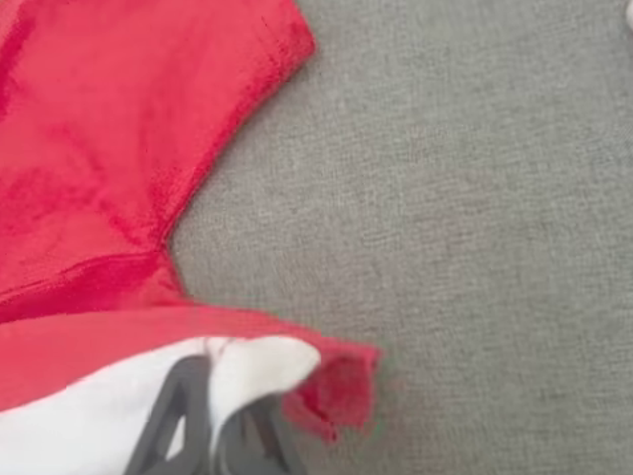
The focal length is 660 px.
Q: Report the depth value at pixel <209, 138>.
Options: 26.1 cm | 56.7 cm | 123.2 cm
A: 26.1 cm
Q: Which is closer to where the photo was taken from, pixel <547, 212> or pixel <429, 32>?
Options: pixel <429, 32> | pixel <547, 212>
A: pixel <547, 212>
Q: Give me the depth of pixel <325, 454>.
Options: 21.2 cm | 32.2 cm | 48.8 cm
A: 21.2 cm
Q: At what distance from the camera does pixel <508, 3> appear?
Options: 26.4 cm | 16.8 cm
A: 26.4 cm
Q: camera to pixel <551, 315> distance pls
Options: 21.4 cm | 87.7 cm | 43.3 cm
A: 21.4 cm
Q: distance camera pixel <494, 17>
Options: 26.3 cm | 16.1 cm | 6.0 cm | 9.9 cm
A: 26.3 cm
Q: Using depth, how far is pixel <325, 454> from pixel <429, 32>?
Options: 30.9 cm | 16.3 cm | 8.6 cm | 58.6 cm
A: 16.3 cm
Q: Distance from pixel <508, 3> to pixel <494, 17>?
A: 0.7 cm
